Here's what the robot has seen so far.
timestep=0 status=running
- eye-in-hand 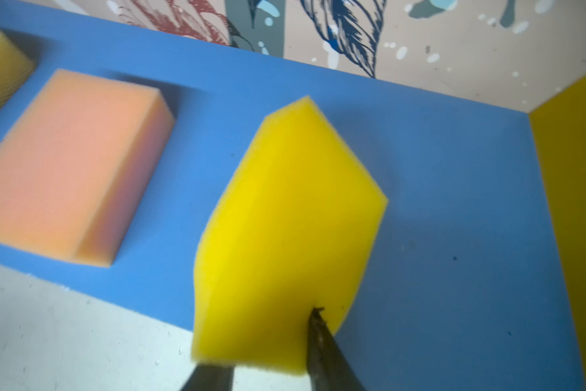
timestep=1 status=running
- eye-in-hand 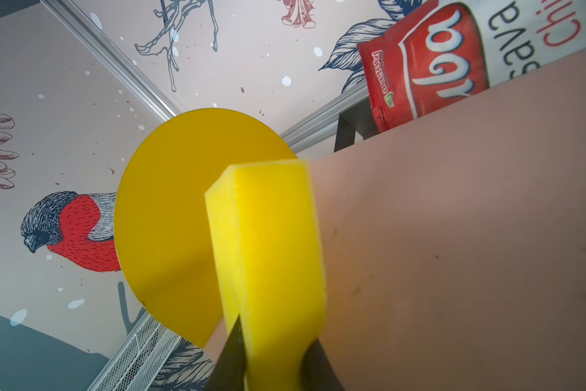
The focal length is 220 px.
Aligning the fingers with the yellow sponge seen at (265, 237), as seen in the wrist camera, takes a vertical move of forty-eight millimetres up.
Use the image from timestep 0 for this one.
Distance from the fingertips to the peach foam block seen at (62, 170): one hundred twenty-eight millimetres.
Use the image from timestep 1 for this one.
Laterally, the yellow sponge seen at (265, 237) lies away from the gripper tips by one millimetre to the left.
